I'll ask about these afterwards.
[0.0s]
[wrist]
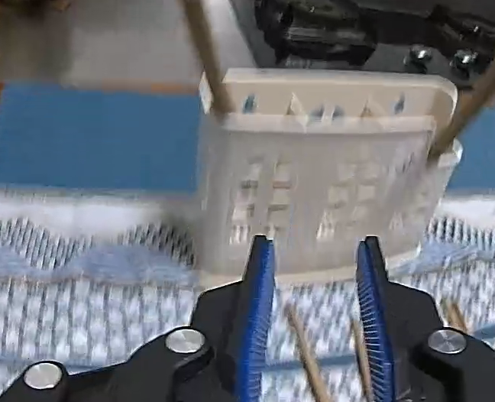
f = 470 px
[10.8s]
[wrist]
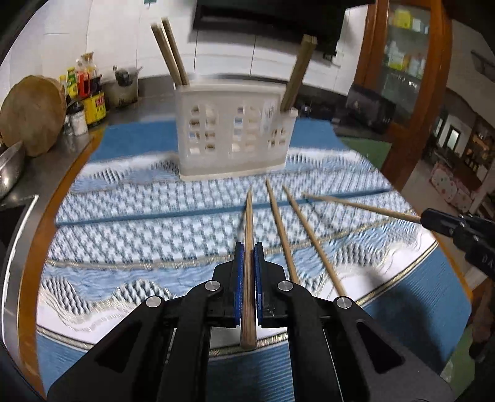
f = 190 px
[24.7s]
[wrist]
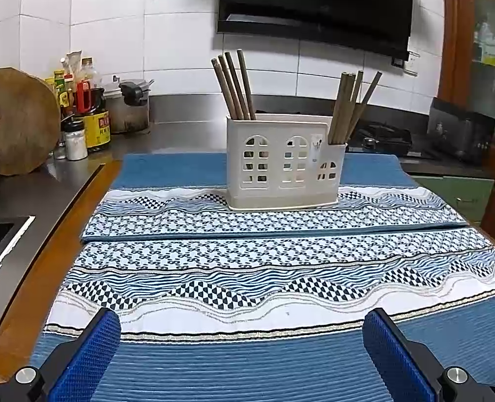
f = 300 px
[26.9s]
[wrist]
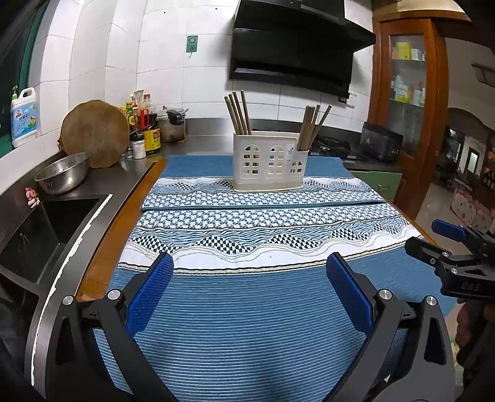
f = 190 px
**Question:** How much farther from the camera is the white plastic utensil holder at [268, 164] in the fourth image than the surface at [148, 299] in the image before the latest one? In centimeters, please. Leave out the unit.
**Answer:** 16.0

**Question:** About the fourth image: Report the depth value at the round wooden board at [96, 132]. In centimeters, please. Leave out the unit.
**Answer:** 56.1

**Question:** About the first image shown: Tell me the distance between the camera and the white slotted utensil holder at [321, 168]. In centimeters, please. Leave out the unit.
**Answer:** 29.2

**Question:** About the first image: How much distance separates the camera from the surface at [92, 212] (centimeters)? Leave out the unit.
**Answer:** 38.8

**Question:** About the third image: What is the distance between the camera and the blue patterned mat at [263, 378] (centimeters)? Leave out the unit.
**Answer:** 22.1

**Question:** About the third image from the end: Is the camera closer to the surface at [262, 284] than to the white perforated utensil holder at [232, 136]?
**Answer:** Yes.

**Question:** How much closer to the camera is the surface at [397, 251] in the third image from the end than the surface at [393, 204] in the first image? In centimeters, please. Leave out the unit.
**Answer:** 10.4

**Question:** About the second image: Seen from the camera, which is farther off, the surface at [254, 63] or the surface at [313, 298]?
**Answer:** surface at [254, 63]

